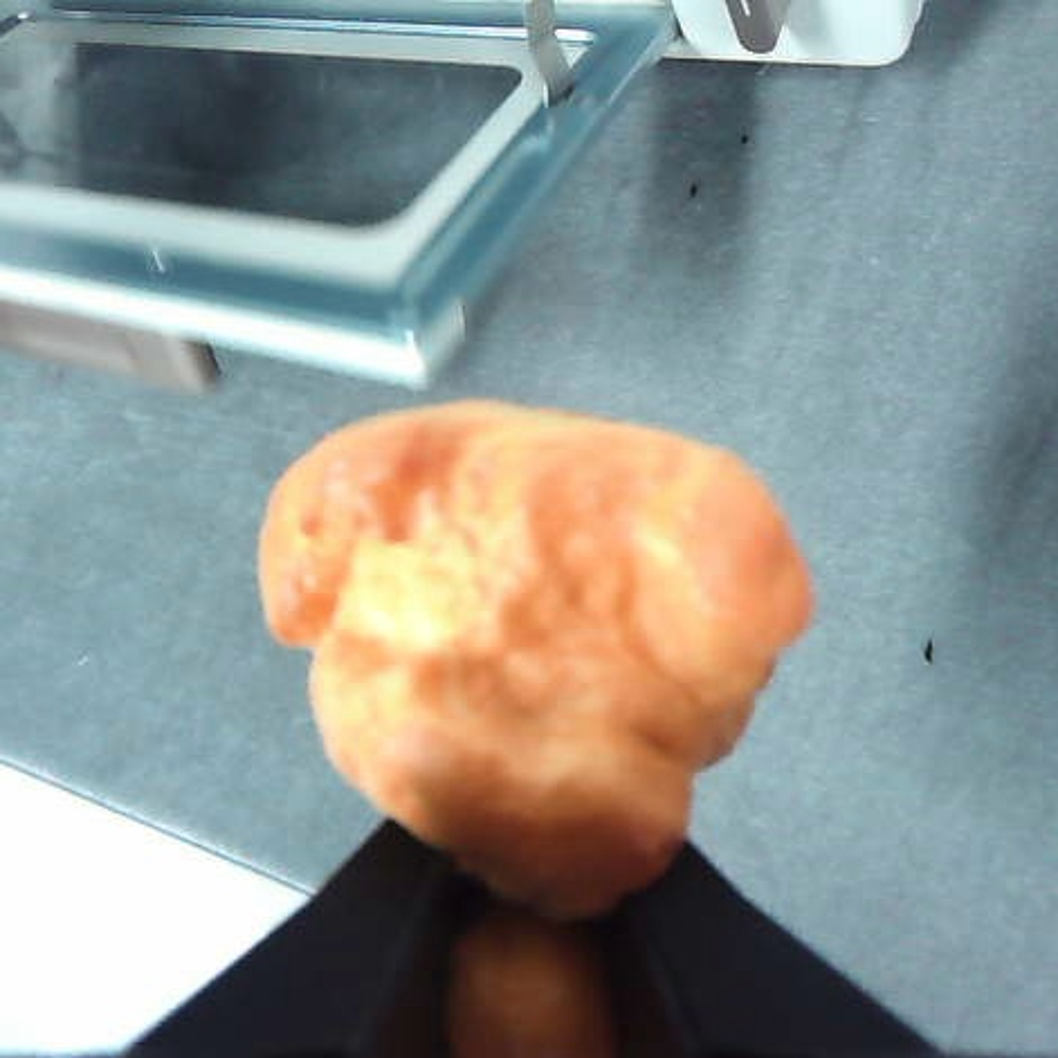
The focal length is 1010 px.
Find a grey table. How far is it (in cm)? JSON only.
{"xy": [953, 450], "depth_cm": 29.1}
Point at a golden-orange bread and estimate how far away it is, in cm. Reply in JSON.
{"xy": [526, 632], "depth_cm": 8.6}
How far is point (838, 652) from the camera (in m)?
0.293
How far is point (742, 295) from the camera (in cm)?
32.0
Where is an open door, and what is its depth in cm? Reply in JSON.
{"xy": [236, 295], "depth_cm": 21.8}
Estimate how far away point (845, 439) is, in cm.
30.2
